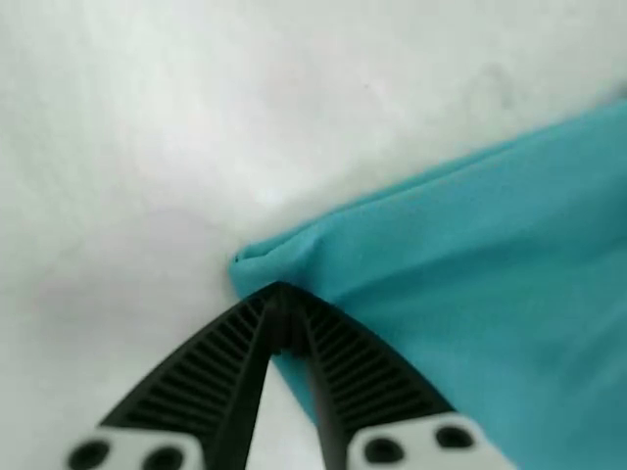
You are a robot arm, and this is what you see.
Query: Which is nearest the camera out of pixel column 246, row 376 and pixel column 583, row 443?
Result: Pixel column 246, row 376
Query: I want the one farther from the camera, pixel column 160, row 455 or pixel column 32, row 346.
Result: Pixel column 32, row 346
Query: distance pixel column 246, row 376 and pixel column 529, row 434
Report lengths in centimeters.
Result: 9.0 cm
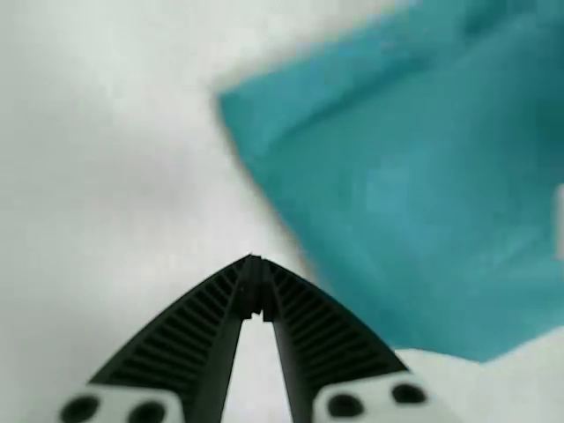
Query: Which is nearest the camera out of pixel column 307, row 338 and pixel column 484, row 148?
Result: Pixel column 307, row 338
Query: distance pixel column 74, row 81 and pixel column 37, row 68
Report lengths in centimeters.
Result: 1.7 cm
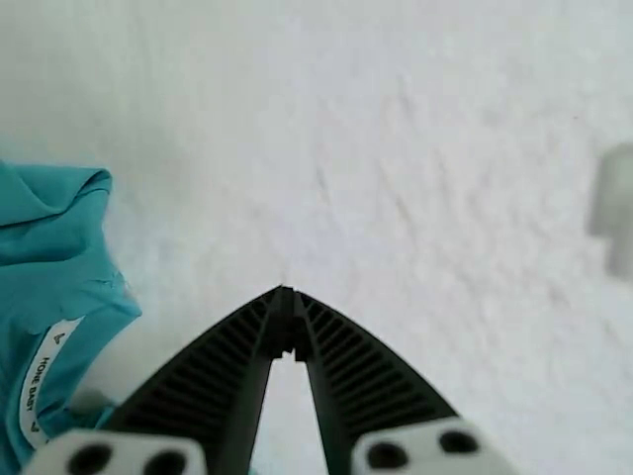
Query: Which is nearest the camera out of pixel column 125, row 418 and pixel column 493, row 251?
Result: Pixel column 125, row 418
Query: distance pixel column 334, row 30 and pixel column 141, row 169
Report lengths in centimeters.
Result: 9.6 cm
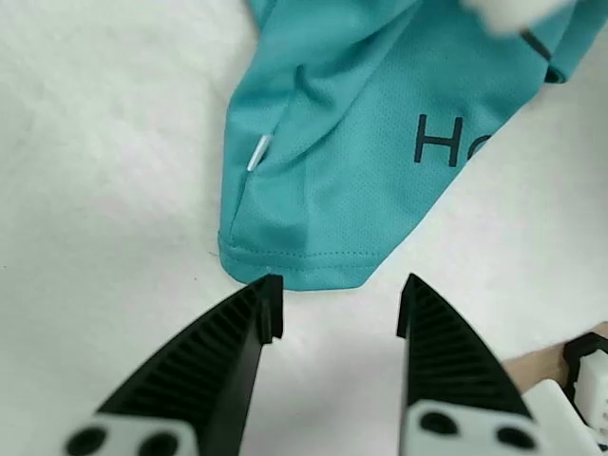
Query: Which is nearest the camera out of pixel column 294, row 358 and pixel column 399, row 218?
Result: Pixel column 399, row 218
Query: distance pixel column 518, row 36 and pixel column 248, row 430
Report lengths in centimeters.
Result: 22.3 cm
